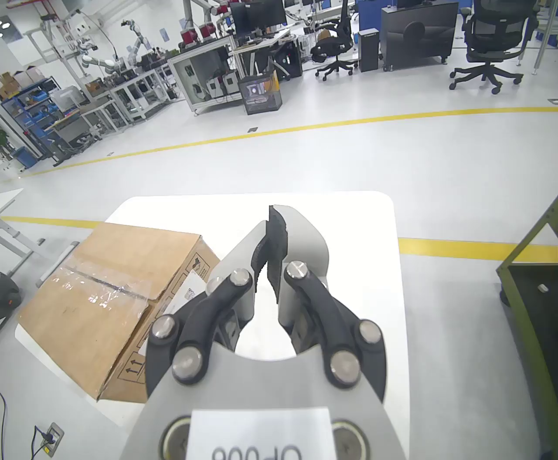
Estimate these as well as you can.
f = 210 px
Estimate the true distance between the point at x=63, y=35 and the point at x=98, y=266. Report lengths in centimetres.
Roughly 623.8 centimetres in a straight line.

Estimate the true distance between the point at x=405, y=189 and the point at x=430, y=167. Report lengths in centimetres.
Roughly 26.8 centimetres in a straight line.

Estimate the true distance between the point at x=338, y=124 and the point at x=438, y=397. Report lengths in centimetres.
Roughly 196.3 centimetres in a straight line.

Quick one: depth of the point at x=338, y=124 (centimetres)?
I'd say 189.2 centimetres.

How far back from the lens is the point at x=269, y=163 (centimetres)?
Approximately 176.0 centimetres.

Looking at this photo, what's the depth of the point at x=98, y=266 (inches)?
Around 13.5 inches.

